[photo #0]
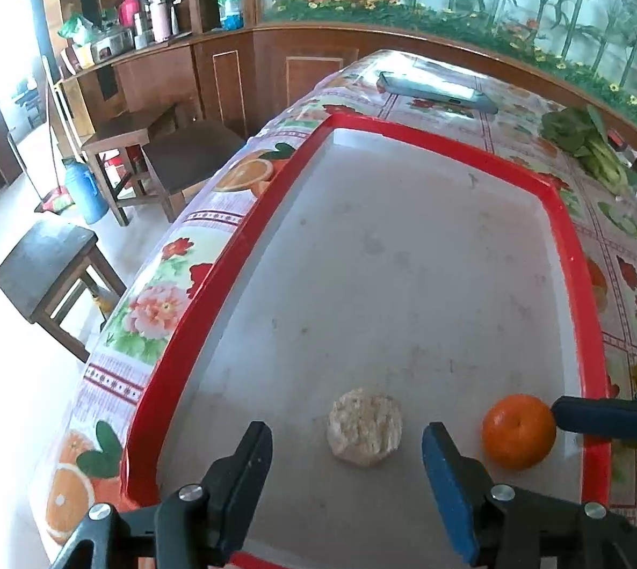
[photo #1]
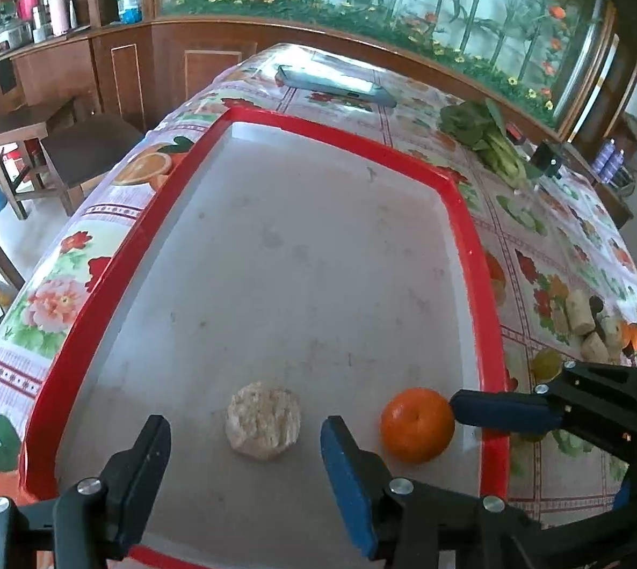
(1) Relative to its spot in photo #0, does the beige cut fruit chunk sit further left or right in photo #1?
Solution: left
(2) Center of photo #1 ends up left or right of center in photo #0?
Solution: right
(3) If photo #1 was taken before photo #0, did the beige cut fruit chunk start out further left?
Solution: yes
